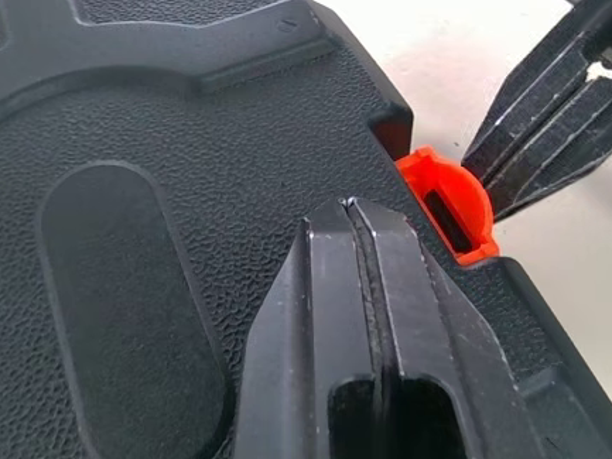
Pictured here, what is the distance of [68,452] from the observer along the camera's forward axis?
8.6 cm

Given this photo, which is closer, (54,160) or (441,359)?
(441,359)

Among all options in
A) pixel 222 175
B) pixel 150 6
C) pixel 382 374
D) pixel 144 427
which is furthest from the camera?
pixel 150 6

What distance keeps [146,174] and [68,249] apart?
2.0cm

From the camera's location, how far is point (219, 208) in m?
0.108

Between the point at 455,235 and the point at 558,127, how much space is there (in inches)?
1.60

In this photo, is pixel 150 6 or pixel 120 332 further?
pixel 150 6

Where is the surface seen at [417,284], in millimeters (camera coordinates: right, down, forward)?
(14, 7, 70)

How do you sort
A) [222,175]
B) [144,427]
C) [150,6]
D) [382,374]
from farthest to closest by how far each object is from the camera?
[150,6], [222,175], [144,427], [382,374]

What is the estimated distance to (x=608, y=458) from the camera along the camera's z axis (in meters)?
0.093

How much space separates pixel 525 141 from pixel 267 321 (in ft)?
0.302

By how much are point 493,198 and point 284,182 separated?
5.6cm

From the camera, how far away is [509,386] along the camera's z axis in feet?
0.206

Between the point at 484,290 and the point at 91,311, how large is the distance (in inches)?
2.78

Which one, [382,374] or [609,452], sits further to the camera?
[609,452]

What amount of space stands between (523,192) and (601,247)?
0.052 metres

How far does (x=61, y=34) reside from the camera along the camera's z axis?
12.5cm

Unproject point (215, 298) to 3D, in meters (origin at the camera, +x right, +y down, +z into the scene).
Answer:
(-0.016, 0.012, 0.099)

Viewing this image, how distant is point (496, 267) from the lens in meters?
0.108

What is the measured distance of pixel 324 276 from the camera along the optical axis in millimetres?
69

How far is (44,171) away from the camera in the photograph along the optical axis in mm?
111

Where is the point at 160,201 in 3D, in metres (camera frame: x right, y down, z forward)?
(-0.028, -0.005, 0.107)

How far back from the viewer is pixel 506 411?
0.060 meters
